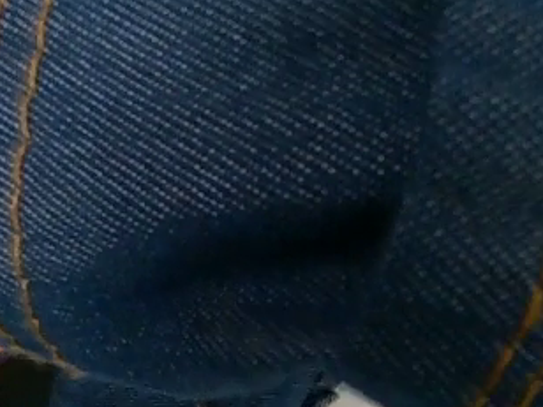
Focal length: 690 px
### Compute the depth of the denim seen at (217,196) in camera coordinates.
About 72 mm.

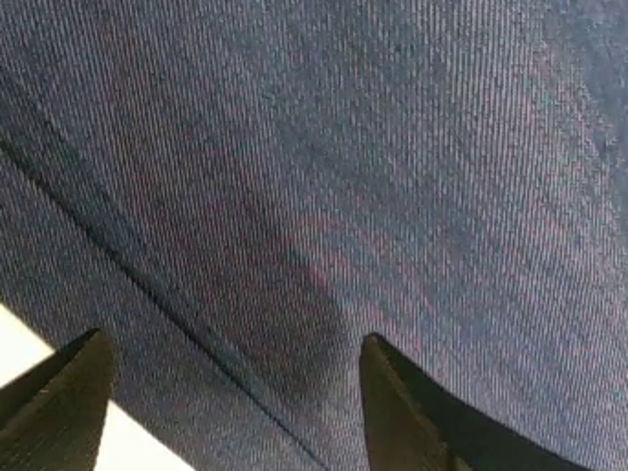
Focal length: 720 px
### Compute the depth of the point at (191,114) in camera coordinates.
About 137 mm.

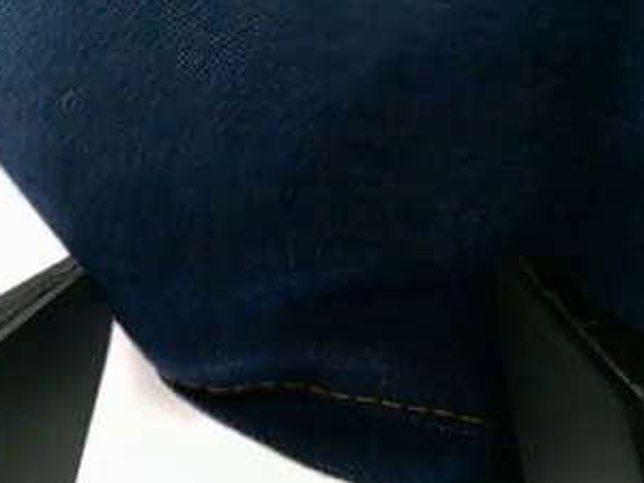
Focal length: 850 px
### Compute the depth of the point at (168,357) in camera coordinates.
About 144 mm.

